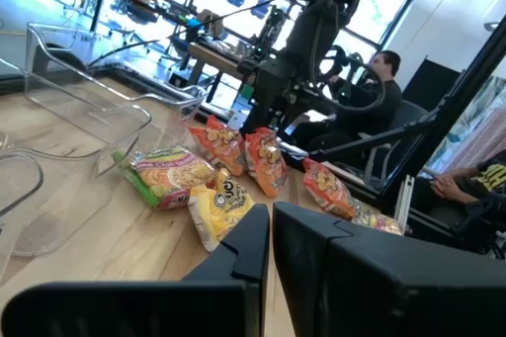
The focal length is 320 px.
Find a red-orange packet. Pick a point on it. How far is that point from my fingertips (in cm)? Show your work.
Where the fingertips would meet: pixel (268, 218), depth ≈ 11.0 cm
Red-orange packet: pixel (266, 162), depth ≈ 58.4 cm
Forward = object depth − fingertip depth = 58.4 − 11.0 = 47.4 cm
Right of the fingertips ≈ 3.9 cm
Down from the fingertips ≈ -1.9 cm
Distance = √(forward² + right² + down²) = √(47.4² + 3.9² + (-1.9)²) = 47.6 cm
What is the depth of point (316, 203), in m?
0.644
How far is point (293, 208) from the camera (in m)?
0.098
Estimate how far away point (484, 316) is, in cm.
3.5
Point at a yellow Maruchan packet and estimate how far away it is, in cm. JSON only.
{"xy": [219, 205], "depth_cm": 36.2}
